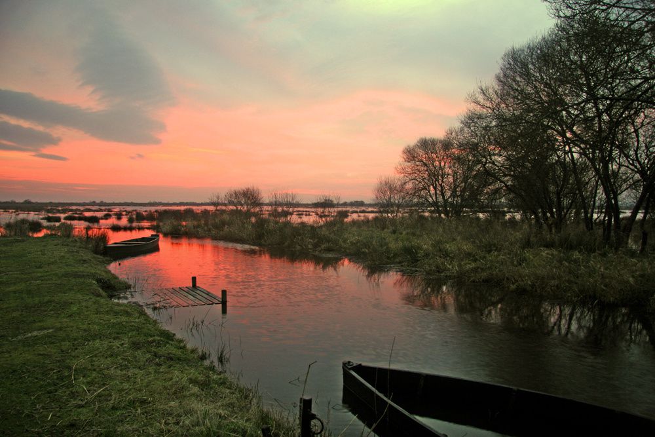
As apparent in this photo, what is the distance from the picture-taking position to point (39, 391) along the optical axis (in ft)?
14.0

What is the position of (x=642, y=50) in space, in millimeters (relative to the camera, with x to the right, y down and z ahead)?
(7058, -3775, 8898)

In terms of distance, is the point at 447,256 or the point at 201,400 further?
the point at 447,256

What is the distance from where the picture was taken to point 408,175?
36.2 meters

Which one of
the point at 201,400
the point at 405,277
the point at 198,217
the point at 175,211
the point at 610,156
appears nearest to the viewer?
the point at 201,400

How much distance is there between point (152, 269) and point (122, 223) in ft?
115

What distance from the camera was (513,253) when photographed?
14398 mm

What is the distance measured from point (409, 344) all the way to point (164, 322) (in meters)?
5.79

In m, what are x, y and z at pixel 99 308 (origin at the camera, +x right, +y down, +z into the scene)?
(-4.72, 1.87, 8.21)

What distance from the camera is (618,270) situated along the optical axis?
36.6 ft

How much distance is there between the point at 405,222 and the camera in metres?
29.9

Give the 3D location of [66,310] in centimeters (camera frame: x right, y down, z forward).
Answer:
(-502, 178, 764)

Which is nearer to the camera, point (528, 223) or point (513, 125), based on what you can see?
point (513, 125)

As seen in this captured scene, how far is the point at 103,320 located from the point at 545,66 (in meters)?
15.6

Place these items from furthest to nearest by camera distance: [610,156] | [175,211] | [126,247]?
[175,211] > [126,247] > [610,156]

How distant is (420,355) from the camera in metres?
7.59

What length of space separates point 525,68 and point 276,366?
1450cm

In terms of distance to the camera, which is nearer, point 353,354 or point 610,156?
point 353,354

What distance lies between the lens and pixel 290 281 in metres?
15.4

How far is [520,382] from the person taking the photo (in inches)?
249

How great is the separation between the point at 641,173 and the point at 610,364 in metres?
10.5

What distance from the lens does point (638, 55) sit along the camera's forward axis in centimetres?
817

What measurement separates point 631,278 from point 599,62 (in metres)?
5.84
